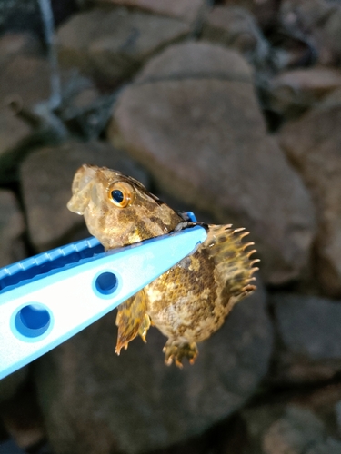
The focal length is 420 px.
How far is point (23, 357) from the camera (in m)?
0.200
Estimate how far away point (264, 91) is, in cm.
61.6
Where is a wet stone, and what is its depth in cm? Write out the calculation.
Location: (216, 152)
Opposite edges: (147, 64), (305, 266)
Size in pixels = sqrt((305 - 147)^2 + (266 - 64)^2) = 256 px
Real size ≈ 28.0 cm
Depth = focal length * real size / size in pixels = 420 * 28.0 / 256 = 45.9 cm
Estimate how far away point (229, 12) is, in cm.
64.8
